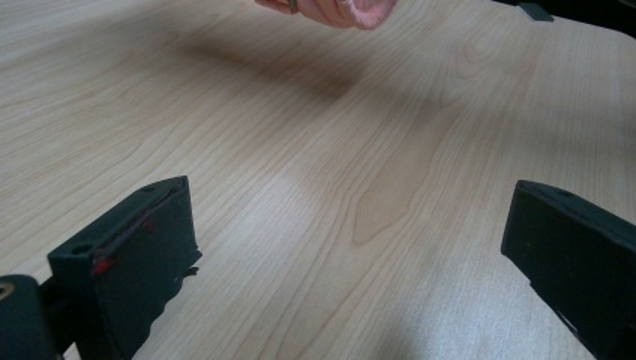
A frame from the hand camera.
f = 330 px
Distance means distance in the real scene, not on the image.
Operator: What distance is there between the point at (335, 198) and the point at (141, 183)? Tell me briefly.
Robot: Looks like 97 mm.
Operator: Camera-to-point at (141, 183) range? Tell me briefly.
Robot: Roughly 162 mm from the viewpoint.
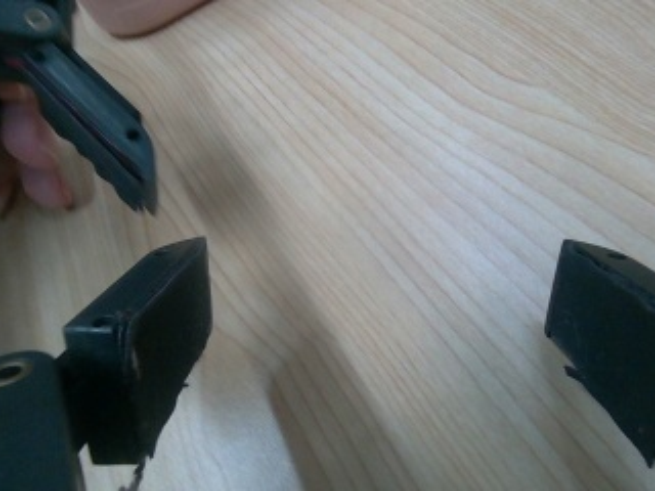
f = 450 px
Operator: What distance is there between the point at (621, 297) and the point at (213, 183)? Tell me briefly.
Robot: Looks like 129 mm.
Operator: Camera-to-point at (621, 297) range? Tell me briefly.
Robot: Roughly 68 mm from the viewpoint.
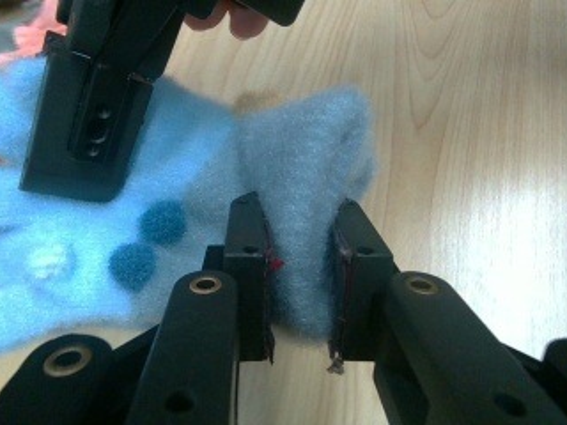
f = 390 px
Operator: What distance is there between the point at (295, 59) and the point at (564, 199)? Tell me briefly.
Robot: Looks like 153 mm.
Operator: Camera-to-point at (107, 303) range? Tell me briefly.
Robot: Roughly 108 mm from the viewpoint.
